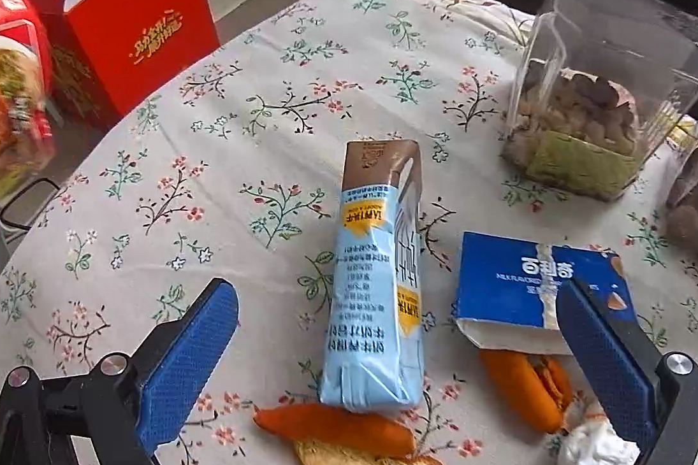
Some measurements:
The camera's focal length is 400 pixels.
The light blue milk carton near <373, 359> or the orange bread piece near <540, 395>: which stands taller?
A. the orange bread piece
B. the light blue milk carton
B.
